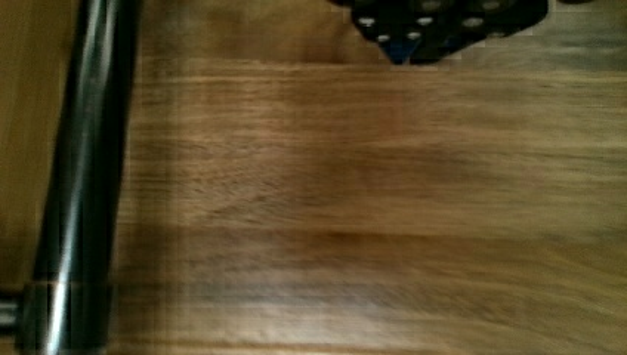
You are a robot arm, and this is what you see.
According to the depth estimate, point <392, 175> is 0.217 m from the camera.
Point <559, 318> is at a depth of 0.197 m.
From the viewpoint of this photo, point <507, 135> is 0.221 m away.
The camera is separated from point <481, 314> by 0.198 m.
